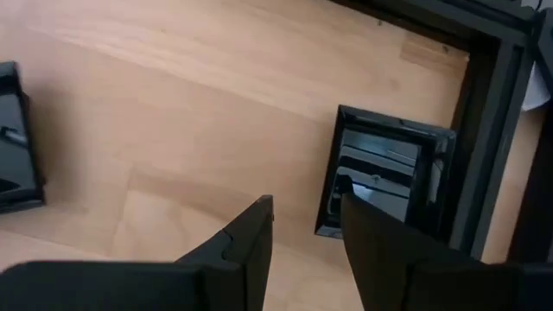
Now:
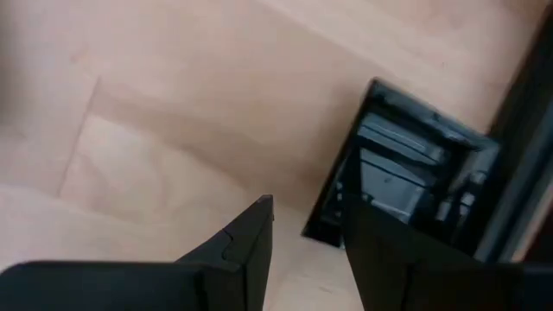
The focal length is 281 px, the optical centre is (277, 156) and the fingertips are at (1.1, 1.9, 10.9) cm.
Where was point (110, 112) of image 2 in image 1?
[143, 187]
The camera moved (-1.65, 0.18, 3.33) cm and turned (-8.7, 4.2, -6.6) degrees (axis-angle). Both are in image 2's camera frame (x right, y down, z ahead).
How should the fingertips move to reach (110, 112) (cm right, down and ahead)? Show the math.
Same point in image 1: (143, 187)
Lens distortion: small
With the camera's turn undone = (143, 187) rotated by (8.7, -4.2, 6.6) degrees = (117, 127)
Shift in y = 127 - 112 = 15 px
Pixels from centre = 127 - 156 = -29 px
Depth = (focal length * move down - pixels from centre * move ahead) / shift = (281 * 0.18 - (-29) * 3.33) / 15 = (50.58 - (-96.57)) / 15 = 147.15 / 15 = 9.8 cm
Right of the camera = (x - centre x) * depth / focal length = (110 - 277) * 9.8 / 281 = -5.8 cm
Down from the camera = (y - centre y) * depth / focal length = (112 - 156) * 9.8 / 281 = -1.5 cm
From the fingertips = (right, down, depth) - fingertips = (-5.8, -1.5, 9.8) - (1.1, 1.9, 10.9) = (-6.9, -3.4, -1.1) cm
Would the fingertips close on that exact spot? no
